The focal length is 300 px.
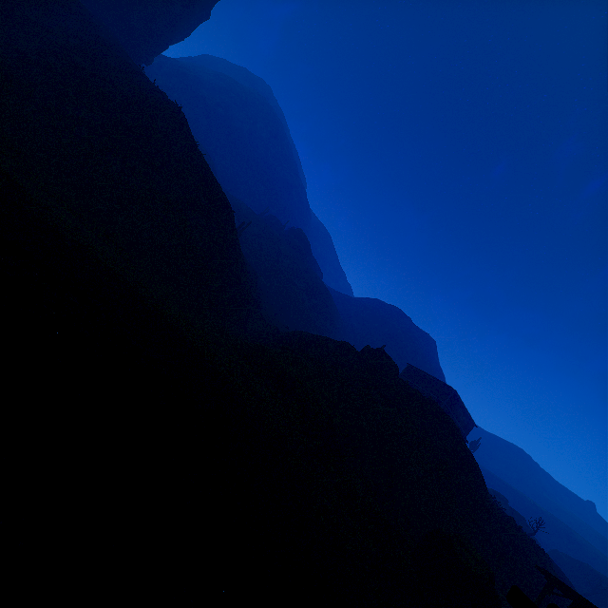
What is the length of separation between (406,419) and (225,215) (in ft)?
79.4

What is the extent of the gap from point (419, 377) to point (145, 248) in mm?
38662

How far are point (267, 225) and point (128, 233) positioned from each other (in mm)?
47007

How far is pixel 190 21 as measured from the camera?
4850cm

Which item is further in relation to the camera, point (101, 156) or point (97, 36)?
point (97, 36)

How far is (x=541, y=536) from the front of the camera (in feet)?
226

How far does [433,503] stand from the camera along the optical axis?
19484 millimetres

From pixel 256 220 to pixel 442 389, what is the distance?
1858 inches

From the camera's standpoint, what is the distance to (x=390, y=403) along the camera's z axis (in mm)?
24047

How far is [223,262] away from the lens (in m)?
29.0

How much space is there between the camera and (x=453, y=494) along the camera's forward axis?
20.7 m

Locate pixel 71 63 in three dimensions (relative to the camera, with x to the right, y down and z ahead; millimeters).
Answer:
(-18302, -18975, 23953)

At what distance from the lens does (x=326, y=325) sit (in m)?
63.3

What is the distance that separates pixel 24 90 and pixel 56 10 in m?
17.2

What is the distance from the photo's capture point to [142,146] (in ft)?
79.3

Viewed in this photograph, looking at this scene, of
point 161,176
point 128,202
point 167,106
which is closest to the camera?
point 128,202

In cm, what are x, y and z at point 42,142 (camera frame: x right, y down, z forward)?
(-1594, -987, 1852)

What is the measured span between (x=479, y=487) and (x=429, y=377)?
2171 cm

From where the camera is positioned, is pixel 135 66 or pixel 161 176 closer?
pixel 161 176

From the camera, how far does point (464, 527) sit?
1977 cm

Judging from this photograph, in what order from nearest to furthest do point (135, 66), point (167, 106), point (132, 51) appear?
point (167, 106)
point (135, 66)
point (132, 51)

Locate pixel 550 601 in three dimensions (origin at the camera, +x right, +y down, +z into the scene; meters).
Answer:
(18.32, 22.13, 22.59)

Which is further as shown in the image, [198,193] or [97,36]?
[97,36]
